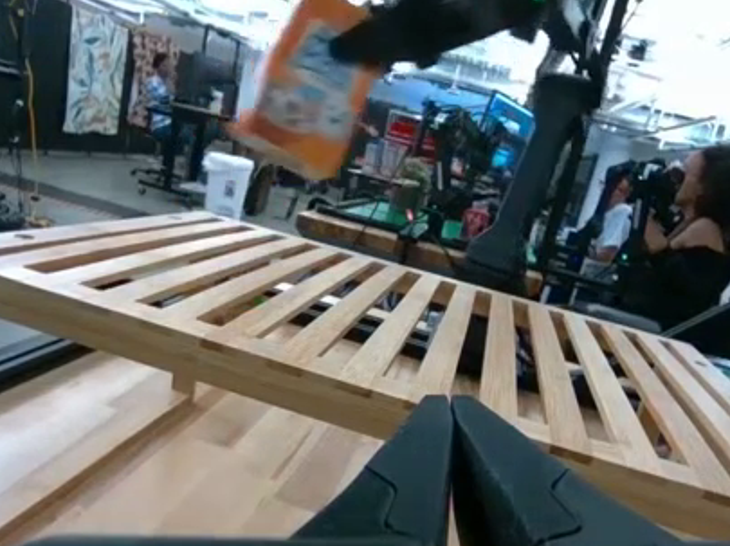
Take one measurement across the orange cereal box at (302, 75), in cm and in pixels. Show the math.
True size ≈ 7.1 cm
Opposite edges: (267, 57), (361, 106)
Size in pixels = √((361 − 267)² + (106 − 57)²) = 106 px
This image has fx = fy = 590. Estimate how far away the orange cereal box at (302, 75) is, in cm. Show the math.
Depth = focal length × true size / size in pixels = 590 × 7.1 / 106 = 39.5 cm
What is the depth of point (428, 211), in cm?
205.0
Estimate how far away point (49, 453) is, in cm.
39.9
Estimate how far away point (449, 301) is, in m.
0.36
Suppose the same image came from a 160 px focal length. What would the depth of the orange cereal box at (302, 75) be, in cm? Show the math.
Depth = focal length × true size / size in pixels = 160 × 7.1 / 106 = 10.7 cm
